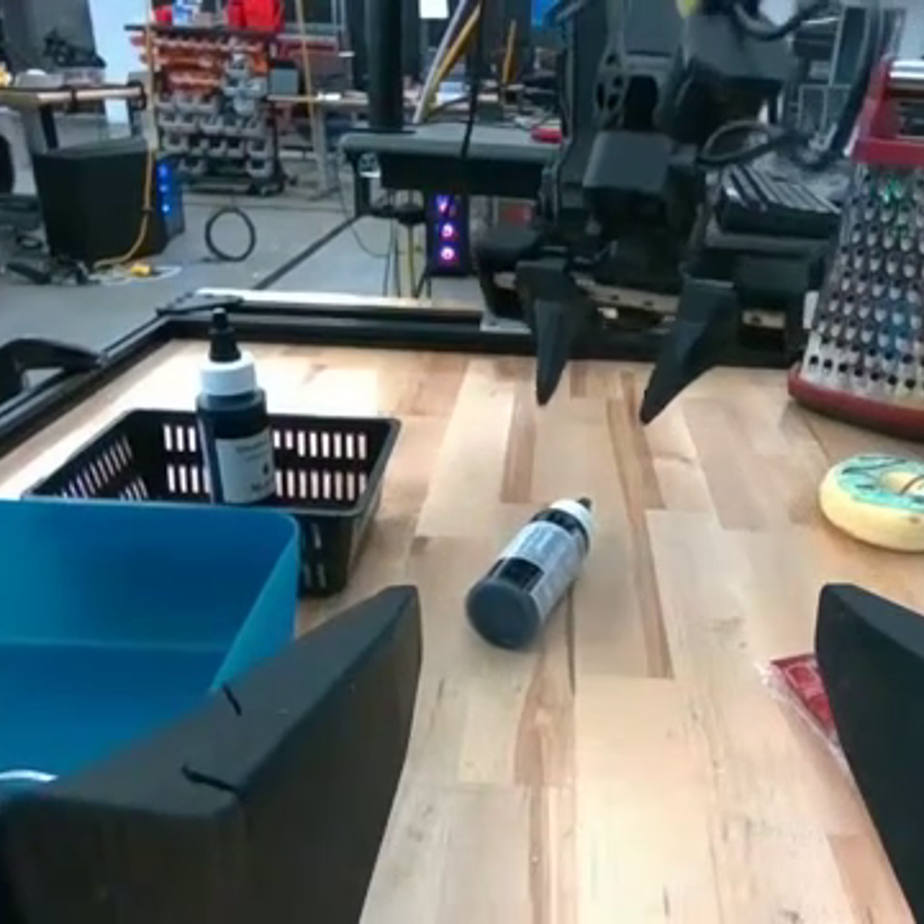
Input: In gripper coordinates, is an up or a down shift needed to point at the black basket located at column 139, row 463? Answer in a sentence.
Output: Move down.
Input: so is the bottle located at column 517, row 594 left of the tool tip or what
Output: Yes.
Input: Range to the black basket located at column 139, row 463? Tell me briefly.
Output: Somewhere near 459 mm.
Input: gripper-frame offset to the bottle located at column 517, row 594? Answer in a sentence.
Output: It's 25 mm left, 117 mm down and 223 mm forward in the gripper's frame.
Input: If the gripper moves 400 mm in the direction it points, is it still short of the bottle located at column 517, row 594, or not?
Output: No.
